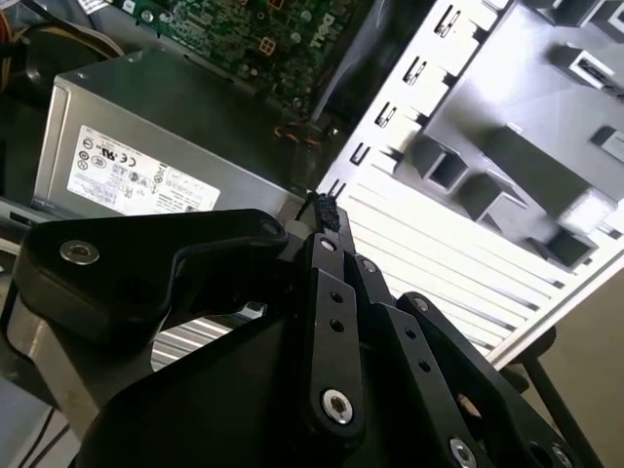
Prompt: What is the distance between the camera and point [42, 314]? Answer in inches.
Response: 3 inches.

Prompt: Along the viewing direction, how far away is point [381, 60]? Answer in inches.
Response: 7 inches.

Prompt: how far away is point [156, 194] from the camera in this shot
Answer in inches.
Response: 9 inches.

